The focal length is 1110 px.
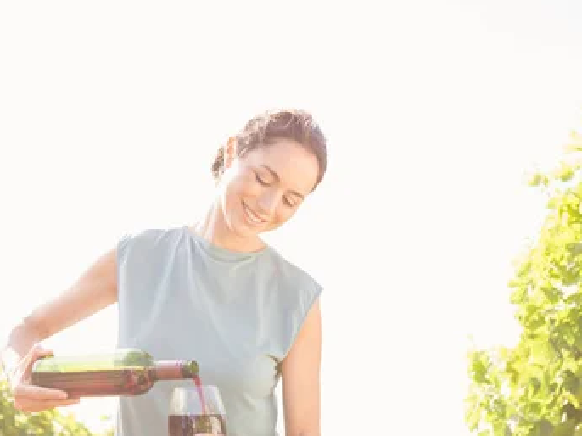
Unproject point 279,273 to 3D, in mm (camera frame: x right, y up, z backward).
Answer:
(-26, -120, -2379)

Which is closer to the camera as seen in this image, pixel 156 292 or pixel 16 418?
pixel 156 292

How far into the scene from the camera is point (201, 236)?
2414 mm

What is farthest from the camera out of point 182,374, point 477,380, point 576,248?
point 477,380

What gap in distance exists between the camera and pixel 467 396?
438cm

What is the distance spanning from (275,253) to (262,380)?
34 centimetres

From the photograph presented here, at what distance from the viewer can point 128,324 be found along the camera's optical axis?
7.48ft

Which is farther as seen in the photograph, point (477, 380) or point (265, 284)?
point (477, 380)

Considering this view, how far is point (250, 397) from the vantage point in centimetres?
218

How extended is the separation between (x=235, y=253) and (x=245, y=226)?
177mm

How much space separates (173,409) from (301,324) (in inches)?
14.9

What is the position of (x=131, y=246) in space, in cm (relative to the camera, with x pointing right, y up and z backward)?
(-35, -6, -240)

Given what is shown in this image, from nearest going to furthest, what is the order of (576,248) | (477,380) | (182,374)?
1. (182,374)
2. (576,248)
3. (477,380)

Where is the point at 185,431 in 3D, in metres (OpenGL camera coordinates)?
(-0.19, -0.39, -1.99)

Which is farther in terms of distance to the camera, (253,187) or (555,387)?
(555,387)

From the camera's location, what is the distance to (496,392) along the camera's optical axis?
4.33 m

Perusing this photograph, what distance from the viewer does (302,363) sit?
7.46 feet

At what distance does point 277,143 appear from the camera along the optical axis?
2.23 metres

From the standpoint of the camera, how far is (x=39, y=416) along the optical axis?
486 centimetres

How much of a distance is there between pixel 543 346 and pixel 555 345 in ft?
0.14

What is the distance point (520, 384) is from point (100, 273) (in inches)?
86.1

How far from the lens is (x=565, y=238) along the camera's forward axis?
3.76m

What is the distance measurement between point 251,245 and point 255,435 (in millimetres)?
431
